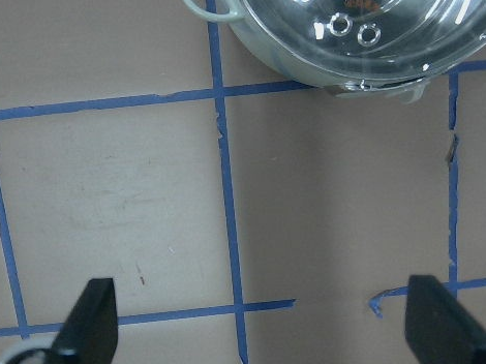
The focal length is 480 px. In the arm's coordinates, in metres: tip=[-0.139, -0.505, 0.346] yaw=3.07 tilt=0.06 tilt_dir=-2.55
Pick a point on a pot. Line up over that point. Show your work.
Pot: pixel (367, 10)
Going straight down, the gripper lands at: (229, 152)
Offset right in the picture ≈ 0.125 m
Offset up in the picture ≈ 0.132 m
Picture right, in the arm's axes = (cos(yaw), sin(yaw)) = (cos(3.07), sin(3.07)) = (-0.997, 0.072)
Picture up, in the arm's axes = (-sin(yaw), cos(yaw)) = (-0.072, -0.997)
Move = offset right × picture right + offset up × picture up = 0.125 × (-0.997, 0.072) + 0.132 × (-0.072, -0.997) = (-0.134, -0.123) m
Goal = tip + move = (-0.139, -0.505) + (-0.134, -0.123) = (-0.273, -0.628) m
Length of the move = √((-0.134)² + (-0.123)²) = 0.182 m
Lined up to begin with (within 0.02 m)? 0.182 ≥ 0.02, so no
